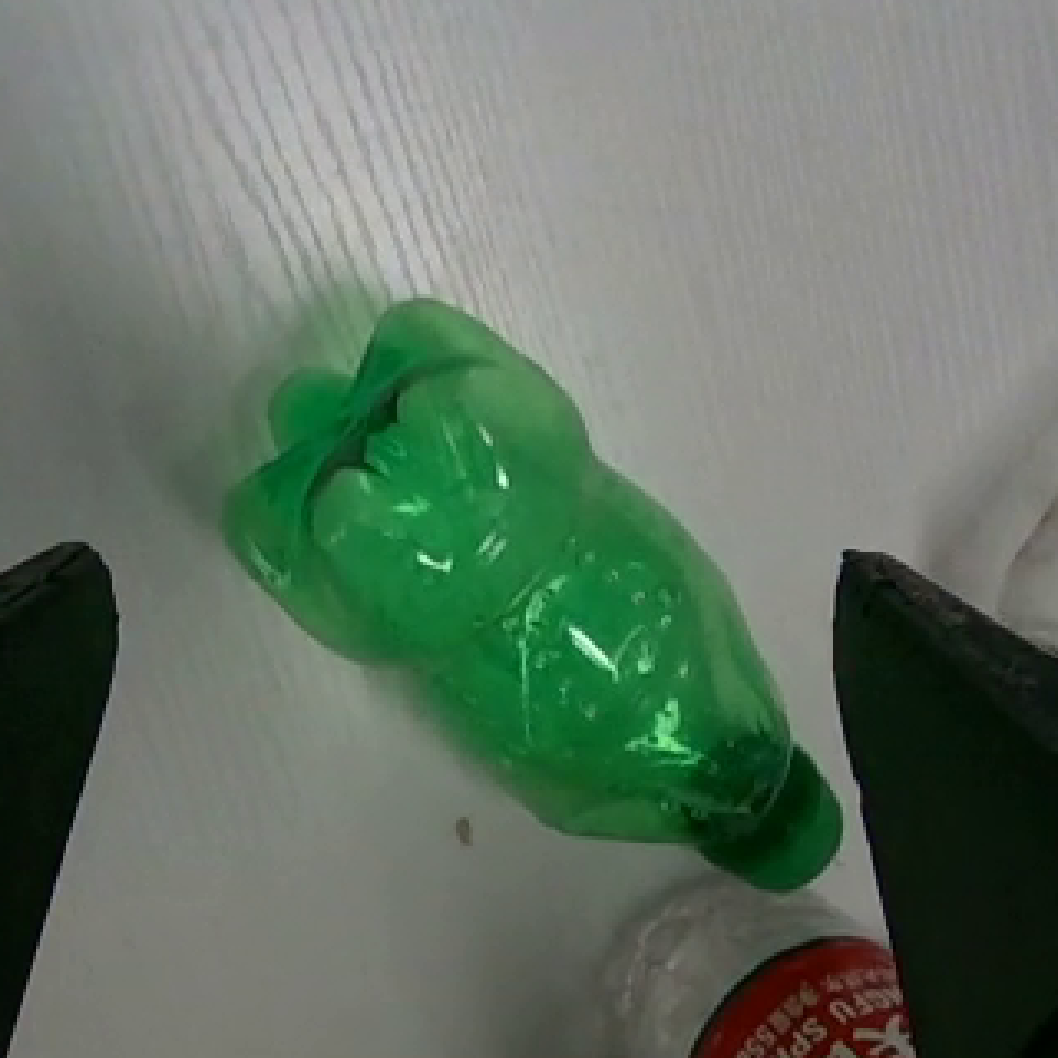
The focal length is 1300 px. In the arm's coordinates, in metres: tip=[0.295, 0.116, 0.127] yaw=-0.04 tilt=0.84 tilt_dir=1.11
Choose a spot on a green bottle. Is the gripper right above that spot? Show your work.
Green bottle: pixel (441, 527)
Spot straight below the gripper: (316, 483)
Gap right in the image ≈ 0.018 m
Gap up in the image ≈ -0.007 m
Image right, in the arm's axes = (cos(yaw), sin(yaw)) = (cos(-0.04), sin(-0.04)) = (0.999, -0.040)
Image up, in the arm's axes = (-sin(yaw), cos(yaw)) = (0.040, 0.999)
Move = gap right × image right + gap up × image up = 0.018 × (0.999, -0.040) + (-0.007) × (0.040, 0.999) = (0.018, -0.008) m
Goal = tip + move = (0.295, 0.116) + (0.018, -0.008) = (0.313, 0.108) m
Length of the move = √(0.018² + (-0.008)²) = 0.01970 m
Lined up (within 0.02 m)? 0.01970 < 0.02, so yes
